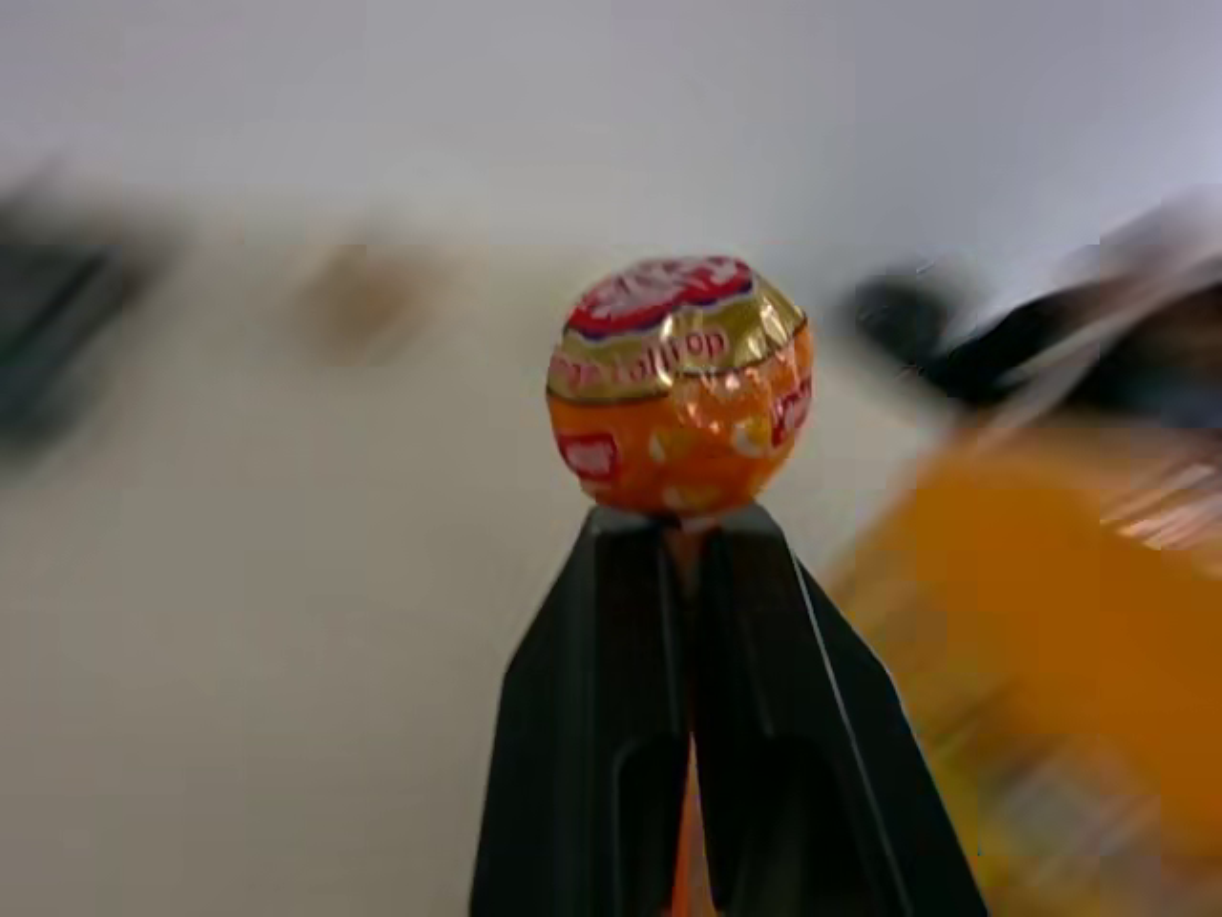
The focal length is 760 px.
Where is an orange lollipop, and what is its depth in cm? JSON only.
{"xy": [678, 383], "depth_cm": 7.4}
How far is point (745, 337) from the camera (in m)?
0.077
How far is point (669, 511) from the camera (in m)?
0.077
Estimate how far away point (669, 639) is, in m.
0.066
